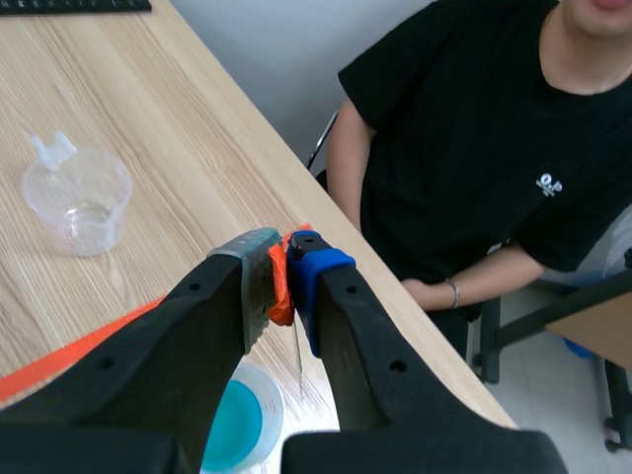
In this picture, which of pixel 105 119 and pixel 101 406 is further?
pixel 105 119

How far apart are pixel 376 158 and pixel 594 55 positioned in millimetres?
358

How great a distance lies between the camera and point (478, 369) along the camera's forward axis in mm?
1360

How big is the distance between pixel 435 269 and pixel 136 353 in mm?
721

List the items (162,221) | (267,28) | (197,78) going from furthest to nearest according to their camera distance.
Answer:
(267,28), (197,78), (162,221)

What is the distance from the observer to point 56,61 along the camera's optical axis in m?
0.542

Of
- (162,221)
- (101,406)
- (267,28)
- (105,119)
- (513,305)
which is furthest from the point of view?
(513,305)

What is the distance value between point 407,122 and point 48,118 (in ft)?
1.746

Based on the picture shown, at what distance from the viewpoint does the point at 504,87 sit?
0.564 metres

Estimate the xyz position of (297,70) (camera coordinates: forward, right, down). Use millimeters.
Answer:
(907, -57, -387)

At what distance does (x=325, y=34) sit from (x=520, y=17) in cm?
42.3

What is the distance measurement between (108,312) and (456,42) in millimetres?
602

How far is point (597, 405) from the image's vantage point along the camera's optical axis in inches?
59.64

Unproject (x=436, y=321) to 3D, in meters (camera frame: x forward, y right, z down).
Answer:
(0.739, 0.220, 0.166)

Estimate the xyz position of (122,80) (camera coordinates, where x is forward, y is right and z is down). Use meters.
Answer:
(0.568, -0.296, -0.230)

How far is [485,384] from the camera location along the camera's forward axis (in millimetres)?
1392

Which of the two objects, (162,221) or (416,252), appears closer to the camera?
(162,221)

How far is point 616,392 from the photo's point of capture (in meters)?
1.470

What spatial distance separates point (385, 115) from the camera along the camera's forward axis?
69.7cm

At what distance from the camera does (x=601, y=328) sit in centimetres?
107.7

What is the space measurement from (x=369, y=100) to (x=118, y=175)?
1.481 feet

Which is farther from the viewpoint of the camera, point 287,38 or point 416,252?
point 287,38

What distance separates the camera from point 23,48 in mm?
532
